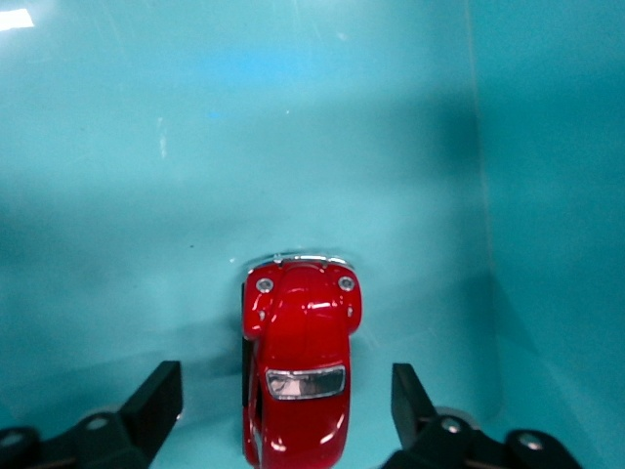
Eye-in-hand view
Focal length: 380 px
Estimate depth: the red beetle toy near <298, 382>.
The red beetle toy near <298, 382> sits about 14.0 centimetres away.

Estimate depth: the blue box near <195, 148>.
The blue box near <195, 148> sits about 13.5 centimetres away.

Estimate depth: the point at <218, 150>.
The point at <218, 150> sits about 13.7 centimetres away.

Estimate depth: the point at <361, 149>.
The point at <361, 149> sits about 14.9 centimetres away.

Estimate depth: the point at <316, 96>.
The point at <316, 96> sits about 13.9 centimetres away.

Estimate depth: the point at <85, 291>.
The point at <85, 291> sits about 14.4 centimetres away.

